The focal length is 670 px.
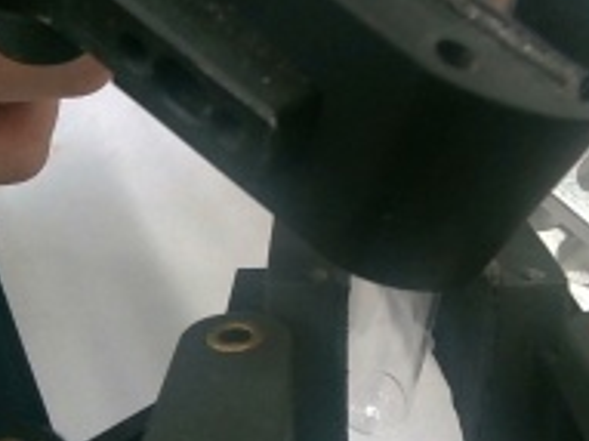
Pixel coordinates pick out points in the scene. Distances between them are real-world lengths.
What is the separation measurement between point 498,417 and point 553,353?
1.2cm

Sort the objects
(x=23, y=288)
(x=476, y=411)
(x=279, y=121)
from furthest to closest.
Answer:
(x=23, y=288) > (x=476, y=411) > (x=279, y=121)

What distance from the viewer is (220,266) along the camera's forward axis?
24.3 cm

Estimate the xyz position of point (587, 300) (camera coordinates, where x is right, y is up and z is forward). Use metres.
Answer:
(0.069, -0.019, 0.152)

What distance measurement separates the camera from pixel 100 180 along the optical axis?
28.0 centimetres

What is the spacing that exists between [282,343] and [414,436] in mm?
133

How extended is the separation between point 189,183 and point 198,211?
0.016 m

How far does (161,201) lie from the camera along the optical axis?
0.881 ft

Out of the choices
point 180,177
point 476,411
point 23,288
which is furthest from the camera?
point 180,177

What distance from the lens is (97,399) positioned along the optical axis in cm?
21.5

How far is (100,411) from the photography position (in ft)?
0.697

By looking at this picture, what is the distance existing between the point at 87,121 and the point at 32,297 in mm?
94

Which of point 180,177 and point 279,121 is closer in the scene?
point 279,121

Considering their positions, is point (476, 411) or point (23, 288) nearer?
point (476, 411)

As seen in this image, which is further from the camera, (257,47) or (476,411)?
(476,411)

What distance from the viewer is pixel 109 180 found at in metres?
0.280

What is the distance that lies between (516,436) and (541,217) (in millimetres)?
85

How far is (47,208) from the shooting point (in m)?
0.274

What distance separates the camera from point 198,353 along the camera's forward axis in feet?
0.236

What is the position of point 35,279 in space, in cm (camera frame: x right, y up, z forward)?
(-9.4, -2.2, 25.1)

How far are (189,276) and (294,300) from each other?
0.545 feet

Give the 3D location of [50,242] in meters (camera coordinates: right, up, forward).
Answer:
(-0.092, -0.008, 0.262)

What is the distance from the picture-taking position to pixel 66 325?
0.235 m
